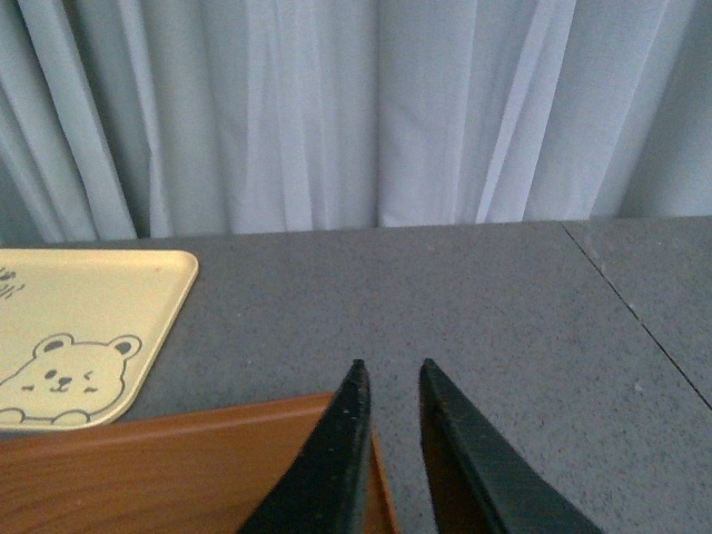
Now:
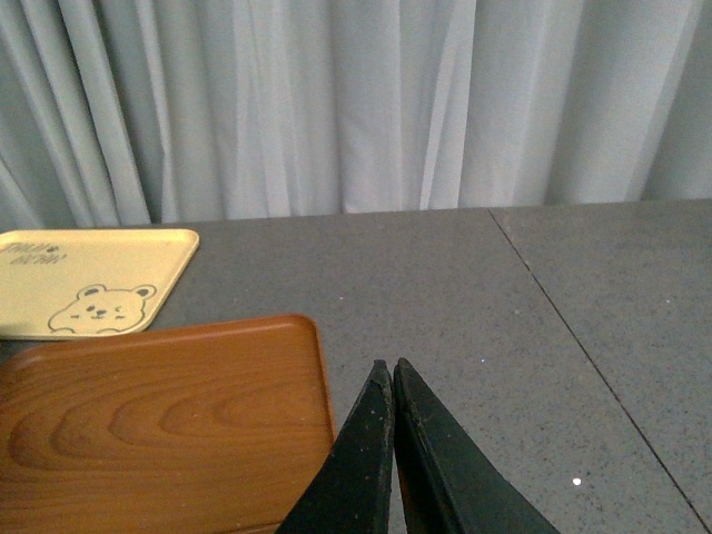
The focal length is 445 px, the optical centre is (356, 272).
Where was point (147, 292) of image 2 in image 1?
[129, 347]
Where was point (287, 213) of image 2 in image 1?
[309, 225]
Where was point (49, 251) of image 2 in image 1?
[3, 280]
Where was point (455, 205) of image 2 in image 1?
[520, 217]
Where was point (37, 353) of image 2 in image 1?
out of view
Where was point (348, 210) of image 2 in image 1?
[386, 223]
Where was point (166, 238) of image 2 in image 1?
[155, 263]
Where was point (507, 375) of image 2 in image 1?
[655, 503]
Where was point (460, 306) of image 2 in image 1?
[557, 375]
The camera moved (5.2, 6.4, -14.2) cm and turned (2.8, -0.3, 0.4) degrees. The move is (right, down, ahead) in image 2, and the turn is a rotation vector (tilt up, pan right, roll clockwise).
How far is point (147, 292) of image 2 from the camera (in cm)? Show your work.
Match in image 1: (129, 347)
Lens distortion: small
Corrected for the turn = (129, 347) rotated by (-2.8, 0.3, -0.4) degrees = (130, 371)
Parallax in y = 371 − 292 = 79 px
Pixels from centre = 371 − 272 = 99 px
Depth = (focal length × move down − pixels from centre × move ahead) ÷ parallax = (445 × 6.4 − 99 × (-14.2)) ÷ 79 = (2848 − (-1405.8)) ÷ 79 = 4253.8 ÷ 79 = 53.8 cm
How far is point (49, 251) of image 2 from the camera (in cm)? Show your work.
Match in image 1: (3, 280)
Lens distortion: small
Corrected for the turn = (3, 280) rotated by (-2.8, 0.3, -0.4) degrees = (6, 304)
Parallax in y = 304 − 251 = 53 px
Pixels from centre = 304 − 272 = 32 px
Depth = (focal length × move down − pixels from centre × move ahead) ÷ parallax = (445 × 6.4 − 32 × (-14.2)) ÷ 53 = (2848 − (-454.4)) ÷ 53 = 3302.4 ÷ 53 = 62.3 cm
